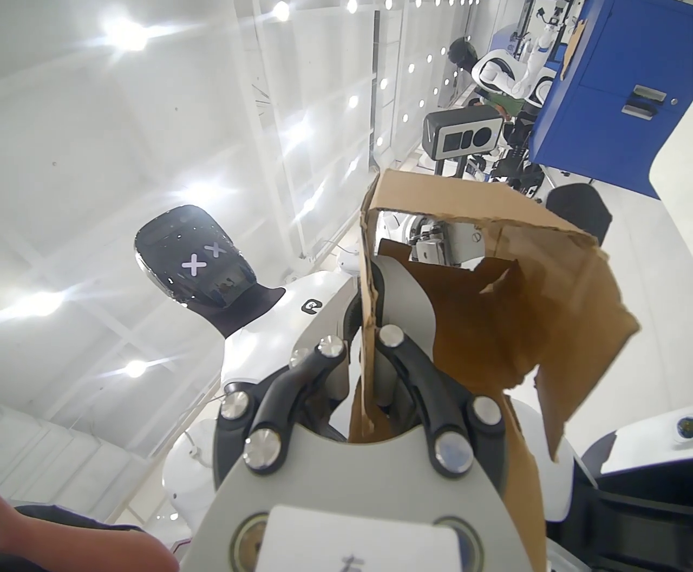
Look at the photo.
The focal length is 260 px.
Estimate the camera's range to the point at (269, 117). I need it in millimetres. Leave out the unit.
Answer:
3785
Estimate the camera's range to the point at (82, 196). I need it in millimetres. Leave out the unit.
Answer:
2470
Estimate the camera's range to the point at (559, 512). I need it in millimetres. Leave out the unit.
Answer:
382
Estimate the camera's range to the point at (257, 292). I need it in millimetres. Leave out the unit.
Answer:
531
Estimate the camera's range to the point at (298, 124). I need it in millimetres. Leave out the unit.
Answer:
4202
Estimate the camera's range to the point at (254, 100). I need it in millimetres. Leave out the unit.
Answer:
3495
